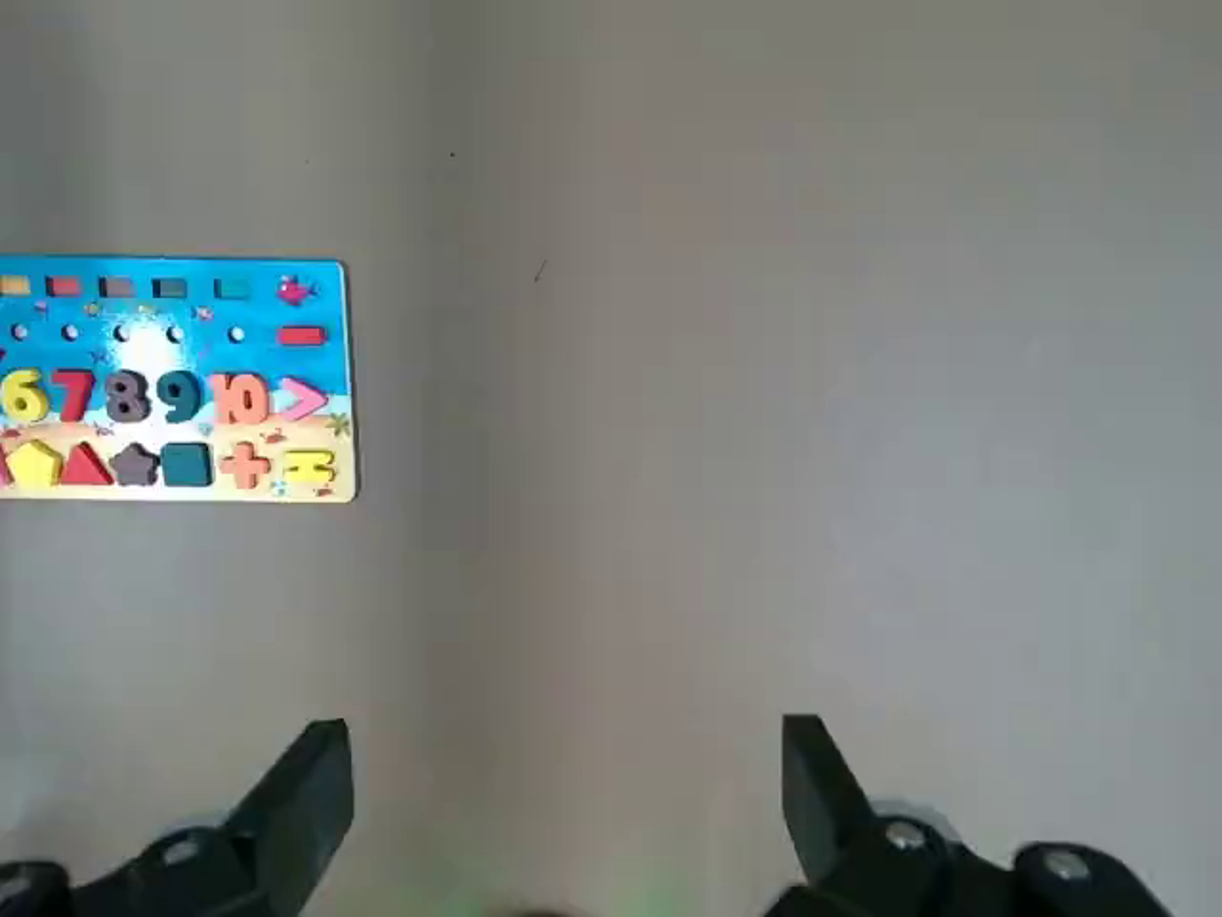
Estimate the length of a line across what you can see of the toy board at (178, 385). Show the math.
Real size ~ 17.8 cm
Edges: (178, 258), (178, 499)
Size in the image = 499 - 258 = 241 px
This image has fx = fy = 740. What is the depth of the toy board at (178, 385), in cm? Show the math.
Depth = focal length * real size / size in the image = 740 * 17.8 / 241 = 54.7 cm
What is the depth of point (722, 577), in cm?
57.3
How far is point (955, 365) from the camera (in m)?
0.538
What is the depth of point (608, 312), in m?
0.536
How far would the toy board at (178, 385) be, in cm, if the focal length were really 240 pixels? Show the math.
Depth = focal length * real size / size in the image = 240 * 17.8 / 241 = 17.7 cm
